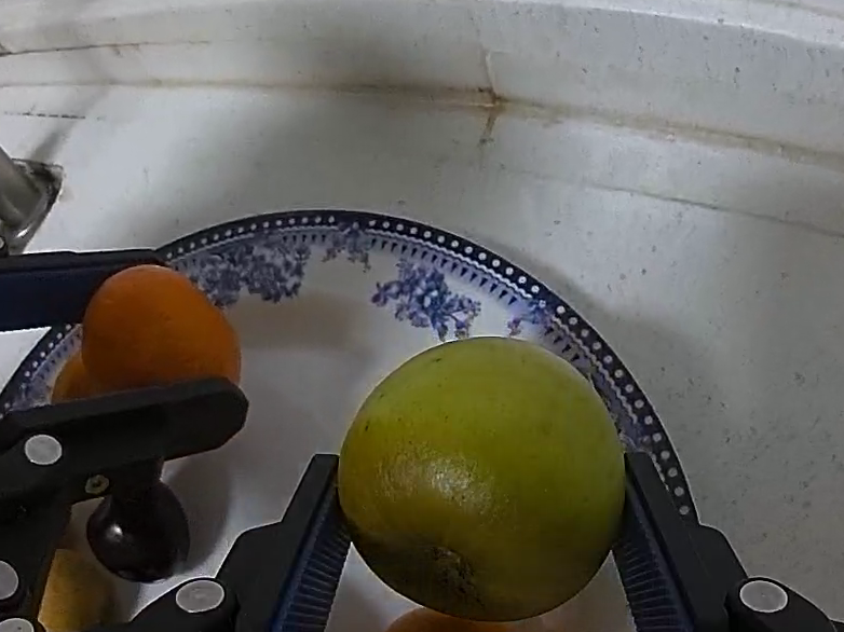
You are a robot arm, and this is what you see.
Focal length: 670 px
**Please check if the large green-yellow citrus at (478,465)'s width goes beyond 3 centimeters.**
Yes

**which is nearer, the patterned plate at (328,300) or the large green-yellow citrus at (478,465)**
The large green-yellow citrus

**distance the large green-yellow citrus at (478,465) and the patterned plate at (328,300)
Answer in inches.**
Around 3.9 inches

